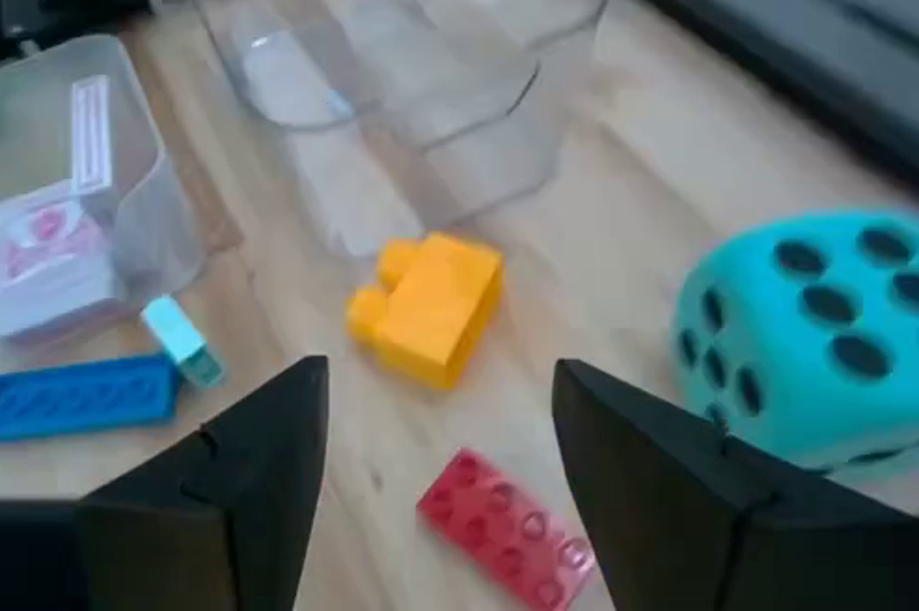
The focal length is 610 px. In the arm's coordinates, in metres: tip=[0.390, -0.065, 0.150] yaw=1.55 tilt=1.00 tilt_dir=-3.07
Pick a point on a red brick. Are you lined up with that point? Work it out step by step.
Red brick: at (507, 522)
Going straight down, the gripper lands at: (465, 557)
Gap right in the picture ~ 0.017 m
Gap up in the picture ~ 0.011 m
Picture right, in the arm's axes = (cos(yaw), sin(yaw)) = (cos(1.55), sin(1.55)) = (0.021, 1.000)
Picture up, in the arm's axes = (-sin(yaw), cos(yaw)) = (-1.000, 0.021)
Move = gap right * picture right + gap up * picture up = 0.017 * (0.021, 1.000) + 0.011 * (-1.000, 0.021) = (-0.011, 0.017) m
New position = tip + move = (0.390, -0.065) + (-0.011, 0.017) = (0.379, -0.048) m
Distance to move = sqrt((-0.011)**2 + 0.017**2) = 0.02025 m
Lined up (within 0.02 m)? 0.02025 >= 0.02, so no
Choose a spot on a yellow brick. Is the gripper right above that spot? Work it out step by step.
Yellow brick: at (427, 304)
Going straight down, the gripper lands at: (465, 557)
Gap right in the picture ~ -0.010 m
Gap up in the picture ~ 0.105 m
Picture right, in the arm's axes = (cos(yaw), sin(yaw)) = (cos(1.55), sin(1.55)) = (0.021, 1.000)
Picture up, in the arm's axes = (-sin(yaw), cos(yaw)) = (-1.000, 0.021)
Move = gap right * picture right + gap up * picture up = -0.010 * (0.021, 1.000) + 0.105 * (-1.000, 0.021) = (-0.105, -0.008) m
New position = tip + move = (0.390, -0.065) + (-0.105, -0.008) = (0.285, -0.073) m
Distance to move = sqrt((-0.105)**2 + (-0.008)**2) = 0.105 m
Lined up (within 0.02 m)? 0.105 >= 0.02, so no
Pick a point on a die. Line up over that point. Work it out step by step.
Die: at (806, 339)
Going straight down, the gripper lands at: (465, 557)
Gap right in the picture ~ 0.113 m
Gap up in the picture ~ 0.049 m
Picture right, in the arm's axes = (cos(yaw), sin(yaw)) = (cos(1.55), sin(1.55)) = (0.021, 1.000)
Picture up, in the arm's axes = (-sin(yaw), cos(yaw)) = (-1.000, 0.021)
Move = gap right * picture right + gap up * picture up = 0.113 * (0.021, 1.000) + 0.049 * (-1.000, 0.021) = (-0.047, 0.114) m
New position = tip + move = (0.390, -0.065) + (-0.047, 0.114) = (0.343, 0.049) m
Distance to move = sqrt((-0.047)**2 + 0.114**2) = 0.123 m
Lined up already (within 0.02 m)? 0.123 >= 0.02, so no
